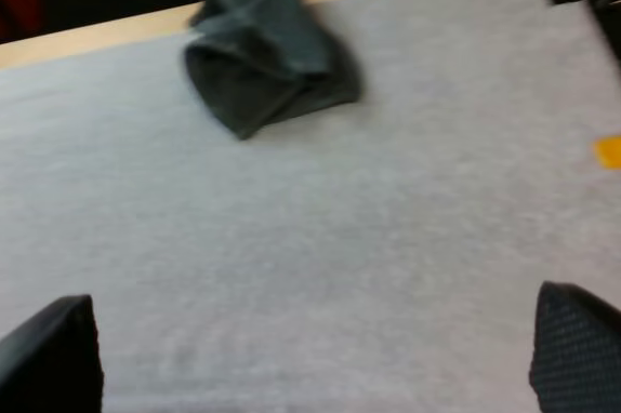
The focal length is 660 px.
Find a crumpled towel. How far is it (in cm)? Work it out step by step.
Pixel: (265, 53)
Endpoints: (188, 75), (324, 28)
Apparent size = sqrt((324 - 188)^2 + (75 - 28)^2) = 144 px
Real size: about 13.3 cm
Distance = focal length * real size / apparent size = 660 * 13.3 / 144 = 61.0 cm
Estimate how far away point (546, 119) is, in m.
0.51
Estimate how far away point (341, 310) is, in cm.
44.4
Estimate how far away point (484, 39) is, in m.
0.60
